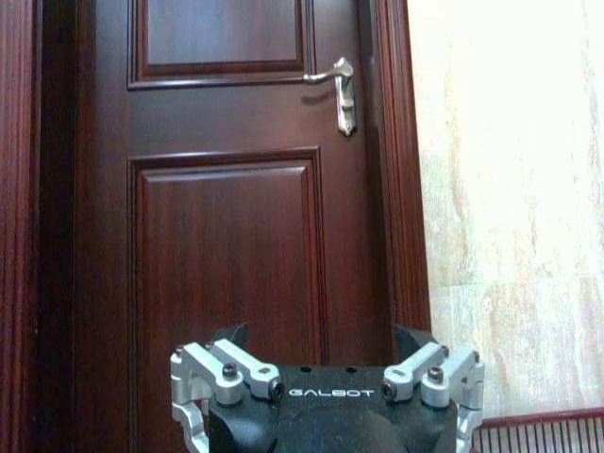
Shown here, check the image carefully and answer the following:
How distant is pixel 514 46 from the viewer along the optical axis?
68.8 centimetres

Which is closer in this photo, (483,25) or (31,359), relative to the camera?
(31,359)

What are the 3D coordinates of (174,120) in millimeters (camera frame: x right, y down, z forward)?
(-313, -192, 719)

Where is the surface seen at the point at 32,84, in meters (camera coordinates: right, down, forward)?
(-0.533, -0.210, 0.591)

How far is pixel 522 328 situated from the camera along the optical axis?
62.5cm

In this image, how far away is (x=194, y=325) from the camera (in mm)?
685

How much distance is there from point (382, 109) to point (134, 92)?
0.572 metres

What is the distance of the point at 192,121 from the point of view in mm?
722

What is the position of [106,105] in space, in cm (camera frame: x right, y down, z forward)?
(-46.8, -21.6, 70.8)

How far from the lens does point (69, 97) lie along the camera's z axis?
67.6 cm

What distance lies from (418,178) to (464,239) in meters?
0.139

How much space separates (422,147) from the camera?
25.65 inches

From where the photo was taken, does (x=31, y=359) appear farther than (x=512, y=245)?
No

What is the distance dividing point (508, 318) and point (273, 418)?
26.16 inches

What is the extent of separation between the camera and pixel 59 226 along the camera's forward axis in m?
0.632

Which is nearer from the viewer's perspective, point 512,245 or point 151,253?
point 512,245

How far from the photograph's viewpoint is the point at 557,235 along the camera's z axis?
650 millimetres

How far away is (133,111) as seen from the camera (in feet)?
2.339

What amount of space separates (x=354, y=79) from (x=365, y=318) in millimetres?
430

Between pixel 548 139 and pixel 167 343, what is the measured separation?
0.904 meters

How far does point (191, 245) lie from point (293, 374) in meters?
0.617
